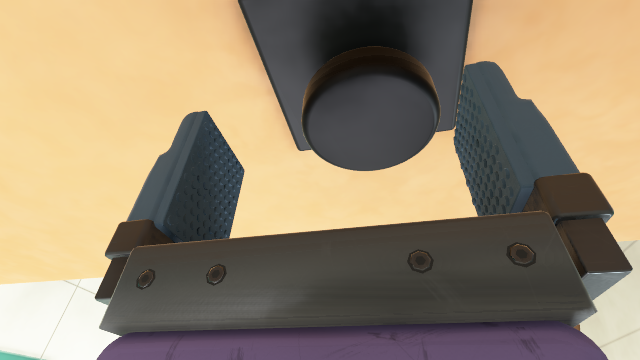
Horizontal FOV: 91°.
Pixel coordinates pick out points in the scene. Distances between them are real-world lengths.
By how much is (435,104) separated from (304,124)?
0.196 ft

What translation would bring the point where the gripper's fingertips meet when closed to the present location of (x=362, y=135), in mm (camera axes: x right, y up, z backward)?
(15, 0, -24)

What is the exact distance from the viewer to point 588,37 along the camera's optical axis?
0.546ft

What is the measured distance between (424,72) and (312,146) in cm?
6.2

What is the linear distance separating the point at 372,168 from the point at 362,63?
0.06 metres

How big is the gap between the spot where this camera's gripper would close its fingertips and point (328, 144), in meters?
0.03

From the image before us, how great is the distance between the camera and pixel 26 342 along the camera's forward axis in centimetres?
103.9

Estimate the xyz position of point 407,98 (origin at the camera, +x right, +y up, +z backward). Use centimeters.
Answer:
(3.8, 3.5, -13.6)

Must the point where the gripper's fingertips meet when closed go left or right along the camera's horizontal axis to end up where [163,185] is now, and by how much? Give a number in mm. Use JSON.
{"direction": "left", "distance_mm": 56}

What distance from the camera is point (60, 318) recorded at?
115.3 centimetres

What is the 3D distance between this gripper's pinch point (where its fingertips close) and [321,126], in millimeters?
21

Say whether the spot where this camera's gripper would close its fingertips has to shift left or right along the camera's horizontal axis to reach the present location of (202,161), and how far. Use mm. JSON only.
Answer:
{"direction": "left", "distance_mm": 50}

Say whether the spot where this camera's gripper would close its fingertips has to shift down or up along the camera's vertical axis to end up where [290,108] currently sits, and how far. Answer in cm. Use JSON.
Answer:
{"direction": "up", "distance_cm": 2.3}

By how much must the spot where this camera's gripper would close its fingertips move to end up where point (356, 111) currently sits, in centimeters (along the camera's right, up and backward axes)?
(1.0, 0.9, -1.3)

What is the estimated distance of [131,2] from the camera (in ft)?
0.52

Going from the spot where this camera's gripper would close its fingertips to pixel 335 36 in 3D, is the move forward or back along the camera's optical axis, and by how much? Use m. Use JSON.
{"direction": "forward", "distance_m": 0.032}

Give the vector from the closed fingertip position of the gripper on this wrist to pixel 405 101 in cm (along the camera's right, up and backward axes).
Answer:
(3.1, 1.2, -0.8)

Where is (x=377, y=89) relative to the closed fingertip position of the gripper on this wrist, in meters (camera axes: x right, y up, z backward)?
(0.018, 0.016, -0.003)

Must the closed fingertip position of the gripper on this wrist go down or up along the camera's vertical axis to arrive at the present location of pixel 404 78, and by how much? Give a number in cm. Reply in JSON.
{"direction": "up", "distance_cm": 1.9}

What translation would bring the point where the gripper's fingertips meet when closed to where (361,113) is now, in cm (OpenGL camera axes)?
(1.3, 0.8, -1.4)
